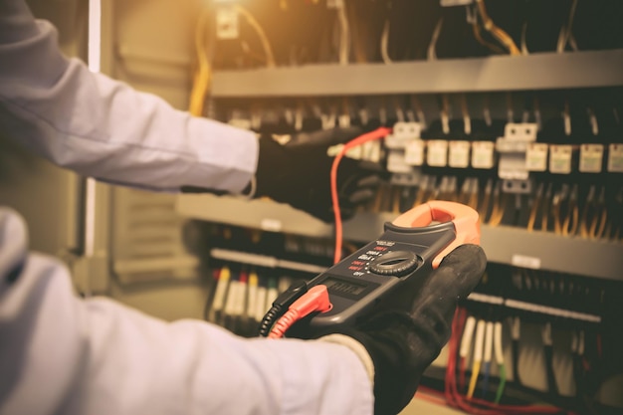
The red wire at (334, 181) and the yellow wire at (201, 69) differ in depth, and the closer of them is the red wire.
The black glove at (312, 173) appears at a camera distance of 932 millimeters.
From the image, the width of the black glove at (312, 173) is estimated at 114 millimeters.
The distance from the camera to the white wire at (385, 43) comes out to 1025 millimeters.
